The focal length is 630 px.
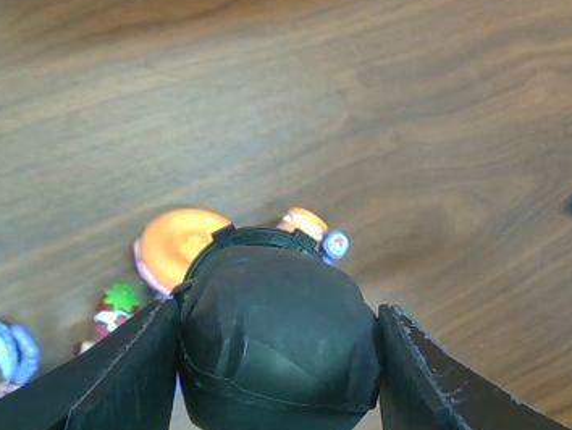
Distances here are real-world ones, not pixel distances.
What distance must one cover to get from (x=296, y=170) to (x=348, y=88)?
64 mm

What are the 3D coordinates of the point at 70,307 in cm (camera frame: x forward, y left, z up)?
(34.3, 11.6, -5.0)

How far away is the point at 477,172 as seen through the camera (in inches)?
16.68

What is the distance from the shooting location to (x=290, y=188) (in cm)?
38.3

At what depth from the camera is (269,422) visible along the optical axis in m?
0.127

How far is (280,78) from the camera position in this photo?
0.385 m

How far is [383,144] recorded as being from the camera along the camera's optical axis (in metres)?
0.404

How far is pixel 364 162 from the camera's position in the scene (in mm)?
399

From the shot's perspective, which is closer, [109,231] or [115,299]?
[115,299]

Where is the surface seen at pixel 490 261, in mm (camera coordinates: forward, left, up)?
(424, -140, -31)

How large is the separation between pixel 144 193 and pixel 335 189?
0.115m

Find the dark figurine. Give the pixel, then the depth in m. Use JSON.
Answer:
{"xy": [275, 372], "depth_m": 0.123}

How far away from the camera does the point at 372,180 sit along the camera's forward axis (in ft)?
1.313

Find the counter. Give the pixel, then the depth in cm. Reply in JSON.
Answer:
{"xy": [511, 63], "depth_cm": 43.6}

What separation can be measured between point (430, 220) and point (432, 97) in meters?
0.082

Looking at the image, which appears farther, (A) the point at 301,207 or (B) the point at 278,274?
(A) the point at 301,207

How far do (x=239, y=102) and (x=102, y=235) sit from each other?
0.361ft

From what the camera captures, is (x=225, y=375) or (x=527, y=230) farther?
(x=527, y=230)

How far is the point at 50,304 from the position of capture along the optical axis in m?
0.340
